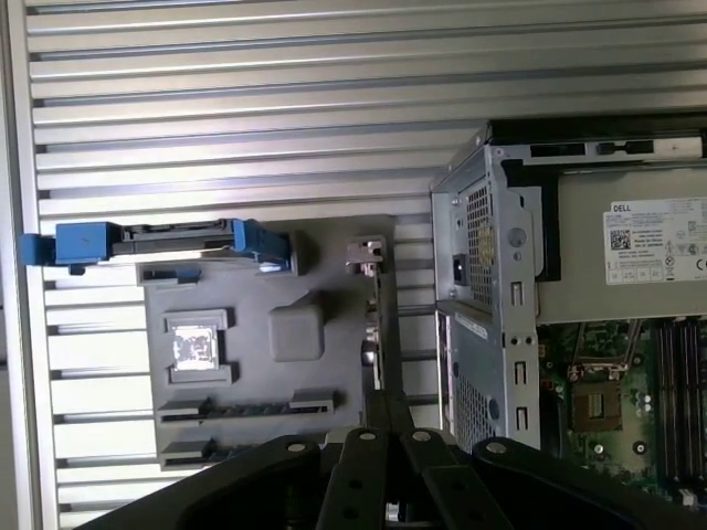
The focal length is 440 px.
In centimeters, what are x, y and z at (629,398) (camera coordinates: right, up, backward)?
(23.3, -10.9, -36.6)

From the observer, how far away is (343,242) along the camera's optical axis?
37.2cm

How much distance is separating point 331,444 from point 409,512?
0.083 feet

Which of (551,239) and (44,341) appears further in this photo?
(44,341)

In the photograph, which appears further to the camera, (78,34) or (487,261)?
(78,34)

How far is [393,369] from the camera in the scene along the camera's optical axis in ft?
1.235

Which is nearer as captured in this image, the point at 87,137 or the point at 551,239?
the point at 551,239

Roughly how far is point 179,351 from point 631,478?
0.397 meters

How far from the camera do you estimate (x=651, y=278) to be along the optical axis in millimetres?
221

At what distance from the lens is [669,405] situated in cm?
36.2

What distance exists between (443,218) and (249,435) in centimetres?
24.9

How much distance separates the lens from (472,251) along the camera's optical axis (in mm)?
305

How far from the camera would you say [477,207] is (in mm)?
286

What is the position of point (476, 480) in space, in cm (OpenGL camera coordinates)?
(2.5, -4.3, -8.8)

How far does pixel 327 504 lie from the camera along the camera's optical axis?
81 millimetres

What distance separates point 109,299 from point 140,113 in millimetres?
165

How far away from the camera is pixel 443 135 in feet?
1.228

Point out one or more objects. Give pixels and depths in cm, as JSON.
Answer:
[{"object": "dark strip", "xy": [215, 448], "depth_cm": 37.2}]
